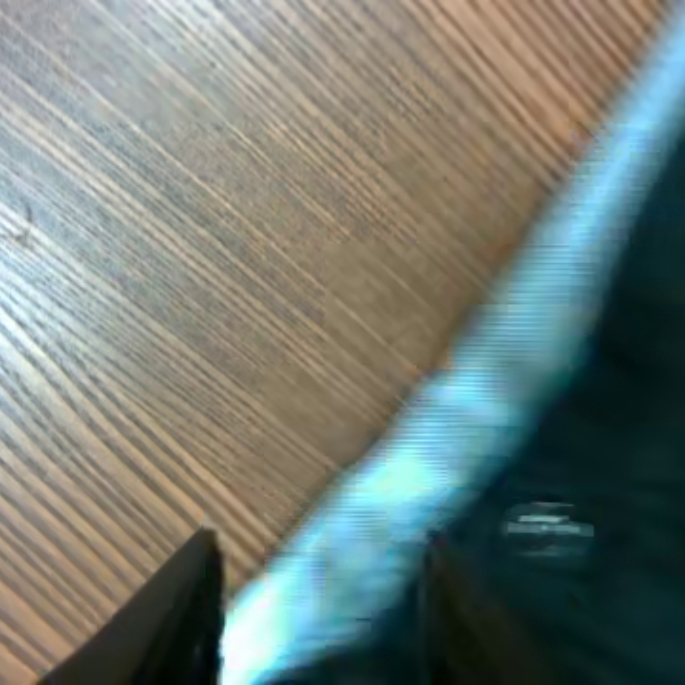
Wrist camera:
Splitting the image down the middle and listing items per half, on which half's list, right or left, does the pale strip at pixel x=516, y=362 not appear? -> Left.
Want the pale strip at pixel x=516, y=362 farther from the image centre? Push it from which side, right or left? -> Left.
